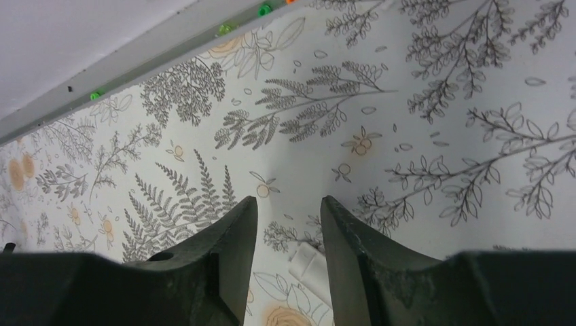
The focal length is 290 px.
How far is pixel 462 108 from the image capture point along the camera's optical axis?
0.12 meters

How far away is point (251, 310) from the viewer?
0.618 feet

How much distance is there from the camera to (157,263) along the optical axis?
0.217 feet

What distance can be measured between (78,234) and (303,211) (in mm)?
261

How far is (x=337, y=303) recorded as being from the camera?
103 mm

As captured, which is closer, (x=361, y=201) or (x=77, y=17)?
(x=361, y=201)

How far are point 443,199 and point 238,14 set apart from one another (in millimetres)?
144

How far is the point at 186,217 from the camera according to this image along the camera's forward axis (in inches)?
8.18

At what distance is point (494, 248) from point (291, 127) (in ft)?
0.35

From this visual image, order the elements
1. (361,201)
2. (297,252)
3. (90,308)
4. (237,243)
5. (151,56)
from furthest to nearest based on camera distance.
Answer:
(151,56) > (297,252) > (361,201) > (237,243) > (90,308)

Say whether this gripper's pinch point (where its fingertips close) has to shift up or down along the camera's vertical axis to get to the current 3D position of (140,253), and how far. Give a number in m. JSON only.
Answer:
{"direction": "down", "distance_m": 0.054}

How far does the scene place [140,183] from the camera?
0.23m

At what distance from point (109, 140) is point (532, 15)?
0.28m

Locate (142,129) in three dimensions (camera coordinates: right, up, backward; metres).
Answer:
(-0.112, 0.028, -0.220)

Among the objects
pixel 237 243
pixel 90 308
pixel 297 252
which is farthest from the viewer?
pixel 297 252

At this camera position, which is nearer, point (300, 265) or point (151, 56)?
point (300, 265)

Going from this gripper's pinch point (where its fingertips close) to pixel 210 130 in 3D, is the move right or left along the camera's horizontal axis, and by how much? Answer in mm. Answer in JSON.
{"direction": "left", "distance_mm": 50}

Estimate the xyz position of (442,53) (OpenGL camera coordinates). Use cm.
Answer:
(6.2, 4.6, -11.8)

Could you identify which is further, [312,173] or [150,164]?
[150,164]

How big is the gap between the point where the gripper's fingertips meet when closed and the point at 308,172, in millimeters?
19

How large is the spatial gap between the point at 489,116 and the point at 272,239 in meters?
0.12

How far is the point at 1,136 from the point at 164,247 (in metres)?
0.32

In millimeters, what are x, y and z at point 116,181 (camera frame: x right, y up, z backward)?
(-147, -13, -246)

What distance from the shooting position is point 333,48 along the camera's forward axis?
14.0cm

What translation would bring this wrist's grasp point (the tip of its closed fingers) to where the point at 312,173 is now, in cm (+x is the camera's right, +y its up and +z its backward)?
(1.2, 1.5, -0.5)

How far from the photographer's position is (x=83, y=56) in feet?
0.76

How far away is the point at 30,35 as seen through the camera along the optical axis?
19.4 cm
